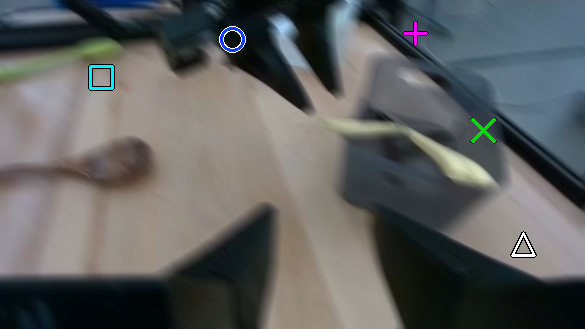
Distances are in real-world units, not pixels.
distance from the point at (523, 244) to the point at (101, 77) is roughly 597 millimetres
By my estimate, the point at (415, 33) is 2665 millimetres from the camera.
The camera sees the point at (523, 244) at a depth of 290 millimetres.
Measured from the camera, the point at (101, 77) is 458 millimetres away.
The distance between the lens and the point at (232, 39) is 207 millimetres.
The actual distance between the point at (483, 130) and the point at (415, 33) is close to 2778 millimetres.
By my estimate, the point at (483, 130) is 311 millimetres from the camera.
